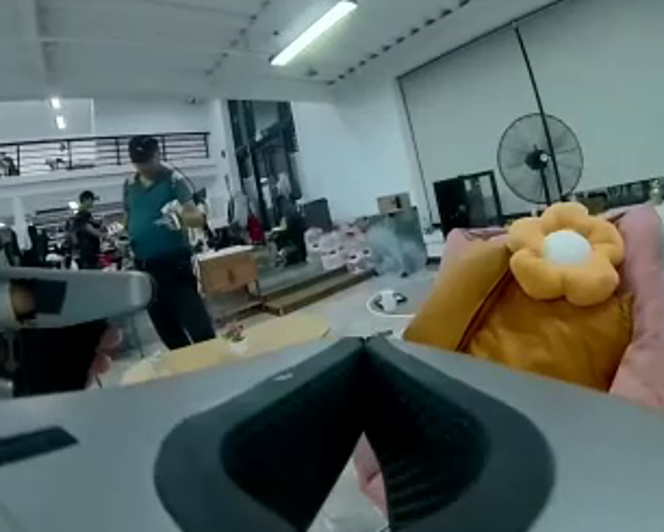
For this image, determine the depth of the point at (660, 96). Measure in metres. 1.87 metres
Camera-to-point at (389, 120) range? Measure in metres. 4.17 metres
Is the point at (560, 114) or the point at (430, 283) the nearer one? the point at (430, 283)
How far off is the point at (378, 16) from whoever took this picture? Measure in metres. 2.84 metres
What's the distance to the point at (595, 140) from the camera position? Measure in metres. 2.49 metres
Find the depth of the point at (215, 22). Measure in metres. 2.54 metres
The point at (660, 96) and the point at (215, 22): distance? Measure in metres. 4.35 metres
